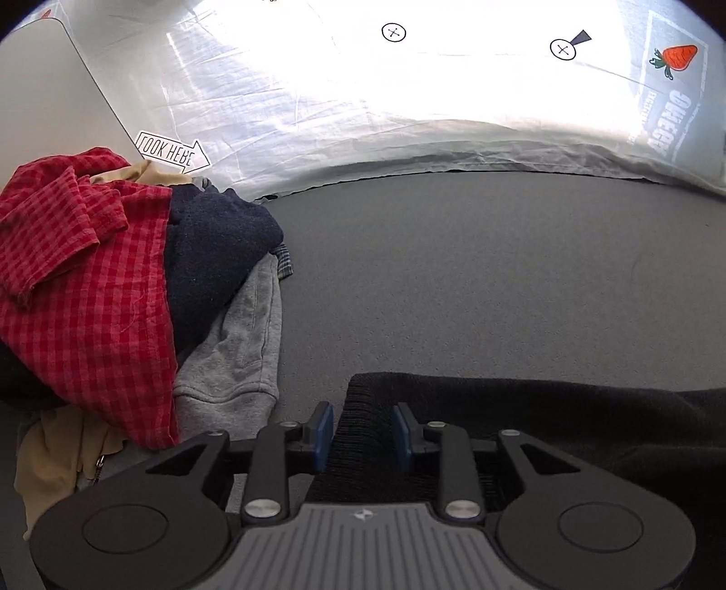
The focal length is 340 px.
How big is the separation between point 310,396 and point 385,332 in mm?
65

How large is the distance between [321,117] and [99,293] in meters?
0.366

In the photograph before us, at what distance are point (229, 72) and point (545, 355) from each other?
0.527 m

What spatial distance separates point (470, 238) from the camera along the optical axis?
0.880ft

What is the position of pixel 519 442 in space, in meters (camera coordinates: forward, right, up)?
(0.086, 0.045, -0.032)

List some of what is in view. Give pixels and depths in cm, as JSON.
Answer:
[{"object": "black knit garment", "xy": [567, 422], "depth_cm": 13.1}, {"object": "white printed sheet", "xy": [409, 105], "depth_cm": 35.0}, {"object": "grey sweatshirt", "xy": [236, 350], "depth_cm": 24.4}, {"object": "red checked shirt", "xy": [86, 291], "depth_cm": 19.0}, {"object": "navy knit", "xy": [213, 254], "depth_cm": 26.2}]

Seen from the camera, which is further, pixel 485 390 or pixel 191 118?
pixel 191 118

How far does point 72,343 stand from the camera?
0.571ft

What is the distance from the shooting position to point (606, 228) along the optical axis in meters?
0.224

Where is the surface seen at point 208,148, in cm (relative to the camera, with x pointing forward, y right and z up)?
(44.8, -24.8, 29.3)

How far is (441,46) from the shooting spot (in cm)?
26.6

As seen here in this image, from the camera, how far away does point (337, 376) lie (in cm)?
21.2

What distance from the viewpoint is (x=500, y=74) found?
267mm

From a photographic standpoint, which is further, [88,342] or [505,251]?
[505,251]

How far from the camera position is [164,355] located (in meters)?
0.202

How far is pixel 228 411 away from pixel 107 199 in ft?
0.685

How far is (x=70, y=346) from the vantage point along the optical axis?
173 millimetres

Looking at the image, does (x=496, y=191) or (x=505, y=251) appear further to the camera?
(x=496, y=191)
